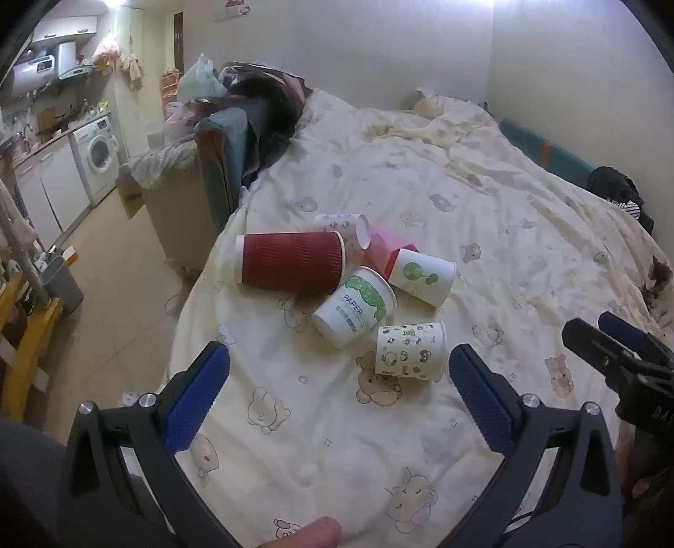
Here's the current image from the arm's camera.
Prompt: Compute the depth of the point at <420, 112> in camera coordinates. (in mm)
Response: around 1166 millimeters

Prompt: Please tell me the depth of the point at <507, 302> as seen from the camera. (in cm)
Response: around 36.3 centimeters

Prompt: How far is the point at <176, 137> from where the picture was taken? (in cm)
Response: around 66.5 centimeters

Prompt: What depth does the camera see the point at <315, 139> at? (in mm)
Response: around 797 millimeters

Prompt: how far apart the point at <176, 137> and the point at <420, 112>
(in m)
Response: around 1.180 meters

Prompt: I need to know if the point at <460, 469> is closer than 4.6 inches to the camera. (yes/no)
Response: no

